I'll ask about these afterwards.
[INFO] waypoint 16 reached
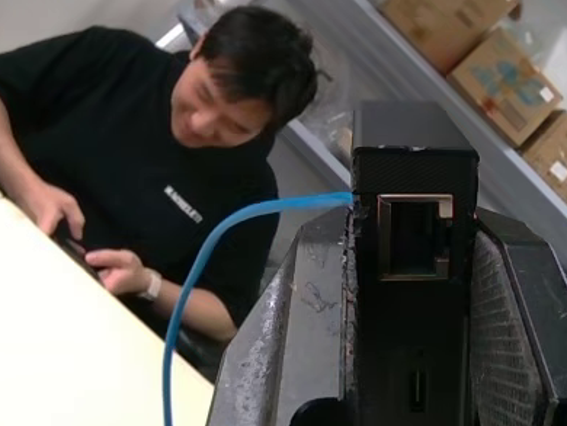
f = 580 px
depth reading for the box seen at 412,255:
93mm.
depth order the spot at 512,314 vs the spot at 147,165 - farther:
The spot at 147,165.
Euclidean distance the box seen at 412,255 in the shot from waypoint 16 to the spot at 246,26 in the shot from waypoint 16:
851mm.
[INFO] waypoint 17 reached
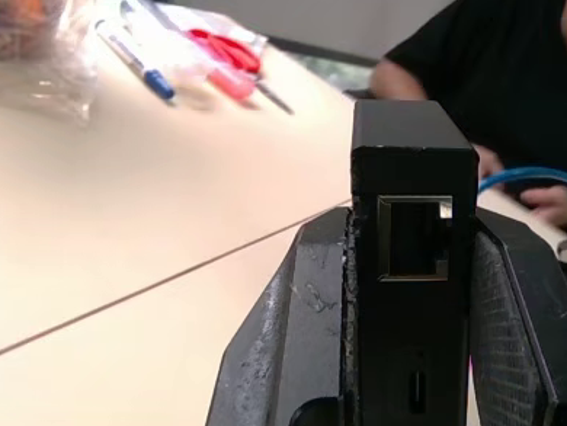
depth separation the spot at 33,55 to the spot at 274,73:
328mm.
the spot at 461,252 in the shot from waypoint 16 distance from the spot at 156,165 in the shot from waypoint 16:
951mm.
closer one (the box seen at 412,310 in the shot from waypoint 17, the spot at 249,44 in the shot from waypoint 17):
The box seen at 412,310 in the shot from waypoint 17.
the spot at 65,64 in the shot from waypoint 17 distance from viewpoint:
417mm.
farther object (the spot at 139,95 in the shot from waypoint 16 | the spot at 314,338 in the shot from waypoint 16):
The spot at 139,95 in the shot from waypoint 16.
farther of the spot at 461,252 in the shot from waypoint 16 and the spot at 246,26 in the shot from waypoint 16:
The spot at 246,26 in the shot from waypoint 16.
